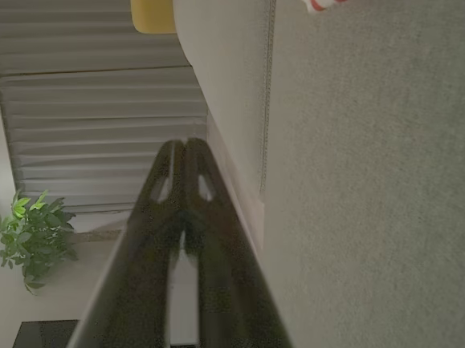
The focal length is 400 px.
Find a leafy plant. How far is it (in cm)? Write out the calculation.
Position in the image: (35, 229)
Edge pixels: (1, 264), (64, 211)
Apparent size = sqrt((64 - 1)^2 + (264 - 211)^2) = 82 px
True size ≈ 70.9 cm
Depth = focal length * true size / apparent size = 400 * 70.9 / 82 = 345.9 cm
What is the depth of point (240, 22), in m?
0.625
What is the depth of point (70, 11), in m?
3.620
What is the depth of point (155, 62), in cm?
379.8
